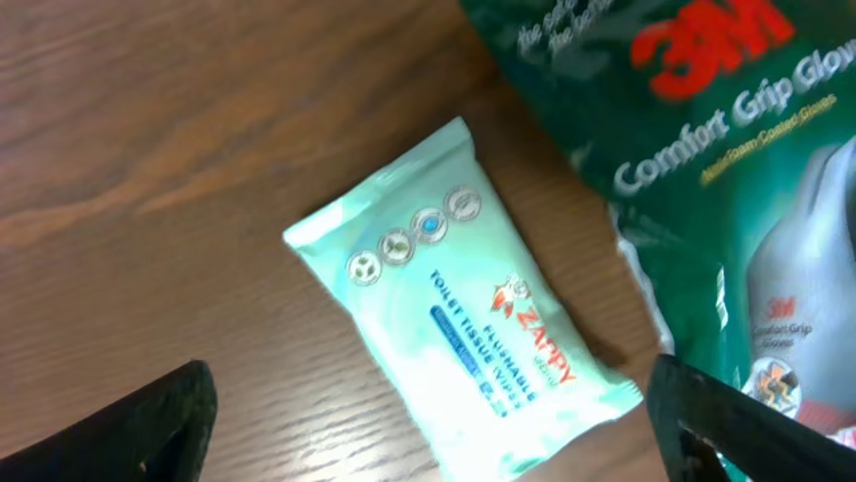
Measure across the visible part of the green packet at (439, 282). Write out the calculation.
True size ≈ 14.2 cm
Endpoints: (370, 176), (552, 454)
Size in the image = √((552 − 370)² + (454 − 176)²) = 332 px
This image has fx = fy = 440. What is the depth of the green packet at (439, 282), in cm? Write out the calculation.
Distance from the camera = focal length × true size ÷ size in the image = 440 × 14.2 ÷ 332 = 18.8 cm
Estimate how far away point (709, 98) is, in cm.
15.3
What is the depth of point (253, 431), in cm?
19.6
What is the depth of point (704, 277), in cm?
15.7
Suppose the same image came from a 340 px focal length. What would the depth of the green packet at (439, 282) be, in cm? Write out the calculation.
Distance from the camera = focal length × true size ÷ size in the image = 340 × 14.2 ÷ 332 = 14.5 cm
